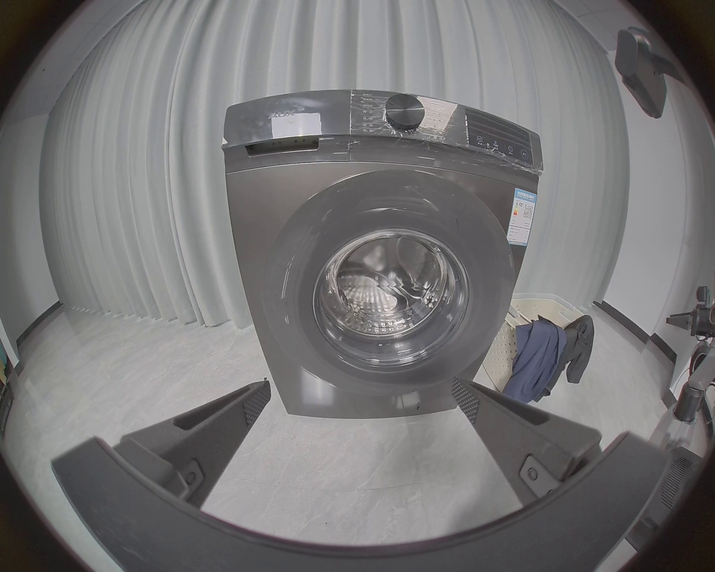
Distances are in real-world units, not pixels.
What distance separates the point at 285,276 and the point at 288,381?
1.073 feet

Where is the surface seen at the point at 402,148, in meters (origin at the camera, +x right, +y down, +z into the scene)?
(0.068, -0.206, 0.250)

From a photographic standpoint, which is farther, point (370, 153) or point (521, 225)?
point (521, 225)

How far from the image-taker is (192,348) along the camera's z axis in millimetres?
809

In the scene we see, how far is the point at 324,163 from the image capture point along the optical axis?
0.858ft

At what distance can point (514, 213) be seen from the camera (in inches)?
11.59

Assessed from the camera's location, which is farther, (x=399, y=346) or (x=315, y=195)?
(x=399, y=346)

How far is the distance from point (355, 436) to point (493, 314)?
541mm

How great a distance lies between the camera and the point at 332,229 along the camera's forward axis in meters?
0.29

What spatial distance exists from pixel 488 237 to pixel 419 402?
1.685 ft

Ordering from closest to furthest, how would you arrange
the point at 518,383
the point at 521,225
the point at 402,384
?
1. the point at 521,225
2. the point at 402,384
3. the point at 518,383

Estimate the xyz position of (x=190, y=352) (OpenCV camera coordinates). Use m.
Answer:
(-0.861, 0.348, 0.783)

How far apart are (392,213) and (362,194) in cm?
5.1

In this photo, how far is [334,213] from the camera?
27.1 cm

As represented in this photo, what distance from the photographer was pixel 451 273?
0.35 metres

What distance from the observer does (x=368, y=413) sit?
0.55 m

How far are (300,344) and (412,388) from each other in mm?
282

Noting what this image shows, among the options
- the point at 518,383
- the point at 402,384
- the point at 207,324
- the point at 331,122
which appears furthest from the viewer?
the point at 207,324

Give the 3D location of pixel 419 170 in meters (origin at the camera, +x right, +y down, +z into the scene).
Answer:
(0.096, -0.179, 0.266)

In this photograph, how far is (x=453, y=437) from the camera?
1.634 ft

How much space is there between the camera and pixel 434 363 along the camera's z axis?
0.40 meters

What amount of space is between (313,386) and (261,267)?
344mm
